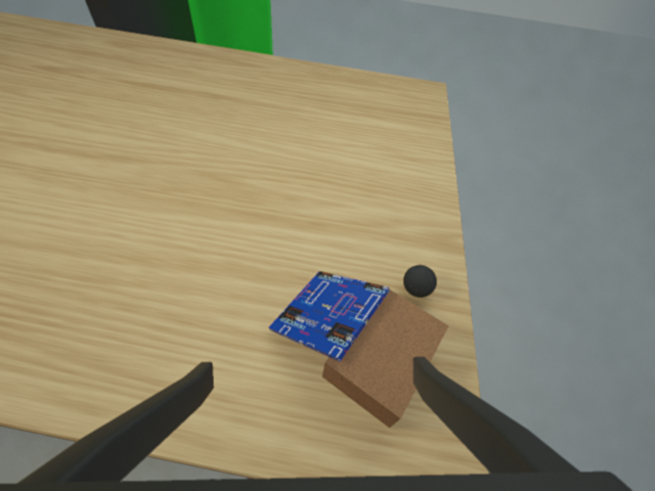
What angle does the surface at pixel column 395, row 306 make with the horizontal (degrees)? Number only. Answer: 0
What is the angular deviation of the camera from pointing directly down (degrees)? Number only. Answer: 38
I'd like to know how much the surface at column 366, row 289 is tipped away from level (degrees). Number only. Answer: 30
